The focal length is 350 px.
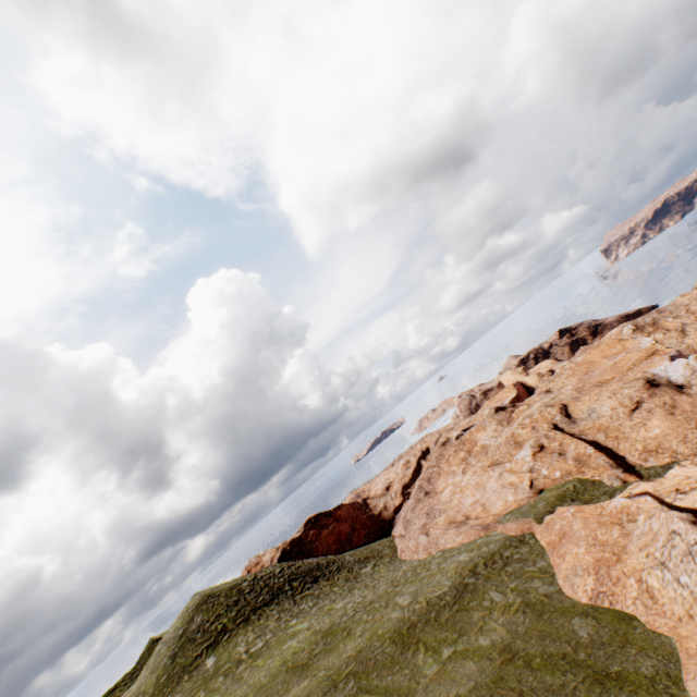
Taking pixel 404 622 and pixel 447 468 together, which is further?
pixel 447 468

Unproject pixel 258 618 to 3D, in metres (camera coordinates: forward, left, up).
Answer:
(31.72, 8.18, -24.53)

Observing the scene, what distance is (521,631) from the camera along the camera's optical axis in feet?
47.9

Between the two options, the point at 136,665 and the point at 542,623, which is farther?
the point at 136,665

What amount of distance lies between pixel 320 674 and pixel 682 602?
16.5 m

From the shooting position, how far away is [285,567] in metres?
39.0

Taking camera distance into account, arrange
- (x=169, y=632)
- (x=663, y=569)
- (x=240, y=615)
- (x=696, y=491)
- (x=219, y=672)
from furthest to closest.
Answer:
(x=169, y=632)
(x=240, y=615)
(x=219, y=672)
(x=696, y=491)
(x=663, y=569)

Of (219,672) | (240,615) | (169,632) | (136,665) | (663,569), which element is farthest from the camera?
(136,665)

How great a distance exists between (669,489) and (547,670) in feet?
42.7

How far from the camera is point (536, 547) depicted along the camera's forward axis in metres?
21.2

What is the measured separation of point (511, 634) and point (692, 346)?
52.9m

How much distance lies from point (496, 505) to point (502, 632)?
18.2 metres

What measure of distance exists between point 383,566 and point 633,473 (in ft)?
75.8

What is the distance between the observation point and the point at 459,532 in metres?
30.0

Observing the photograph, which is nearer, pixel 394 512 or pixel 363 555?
pixel 363 555

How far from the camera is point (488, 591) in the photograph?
1892cm

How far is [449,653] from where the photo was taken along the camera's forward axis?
15.5 metres

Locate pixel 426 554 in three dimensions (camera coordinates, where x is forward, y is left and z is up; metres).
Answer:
(31.06, -6.94, -18.39)

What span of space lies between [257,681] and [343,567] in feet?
54.4

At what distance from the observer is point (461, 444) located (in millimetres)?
57438

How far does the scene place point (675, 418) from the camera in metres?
26.4

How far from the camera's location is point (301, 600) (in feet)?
108

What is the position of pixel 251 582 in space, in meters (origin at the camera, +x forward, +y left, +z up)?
(37.50, 10.49, -25.14)
